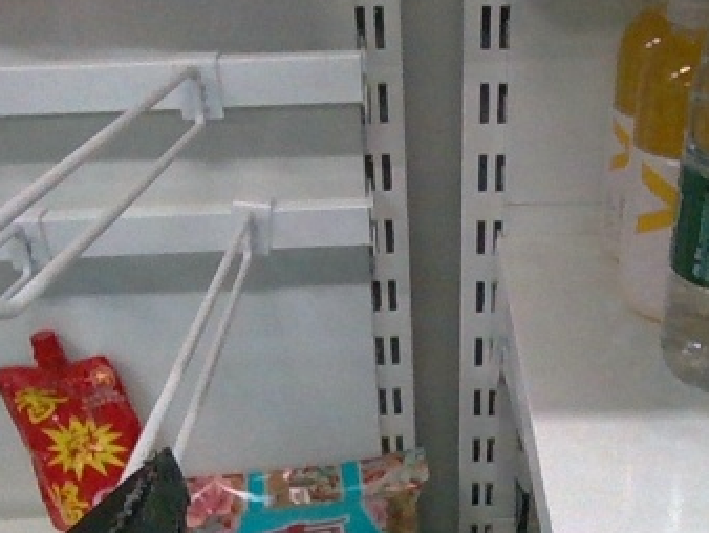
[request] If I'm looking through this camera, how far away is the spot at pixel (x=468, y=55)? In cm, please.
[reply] It's roughly 54 cm from the lens.
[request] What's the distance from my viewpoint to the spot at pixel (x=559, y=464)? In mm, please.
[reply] Estimated at 374 mm.
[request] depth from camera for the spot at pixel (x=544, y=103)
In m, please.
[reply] 0.55 m.
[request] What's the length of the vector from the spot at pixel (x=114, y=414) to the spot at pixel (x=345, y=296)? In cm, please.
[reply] It comes to 20 cm.
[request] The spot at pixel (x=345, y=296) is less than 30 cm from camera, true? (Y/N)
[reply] N
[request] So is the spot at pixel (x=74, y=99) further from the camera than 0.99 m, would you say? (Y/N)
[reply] N
